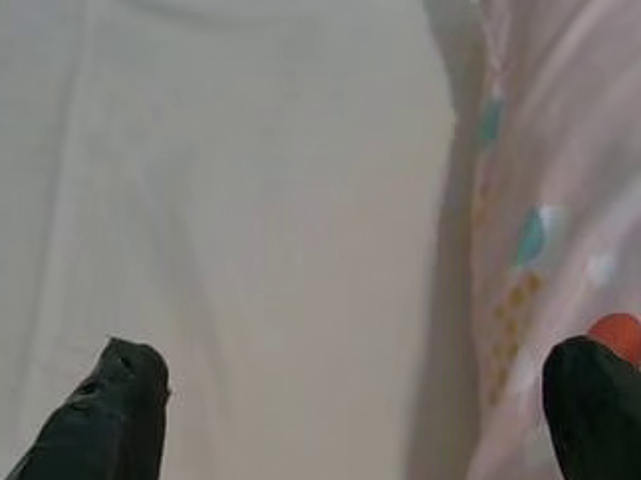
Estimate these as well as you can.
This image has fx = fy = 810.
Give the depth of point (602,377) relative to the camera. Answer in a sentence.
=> Its depth is about 9.7 cm.
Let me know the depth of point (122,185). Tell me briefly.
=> Roughly 49.0 cm from the viewpoint.
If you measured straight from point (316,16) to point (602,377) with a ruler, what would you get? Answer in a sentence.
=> I get 51.7 cm.
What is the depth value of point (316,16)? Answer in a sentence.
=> Its depth is about 58.2 cm.
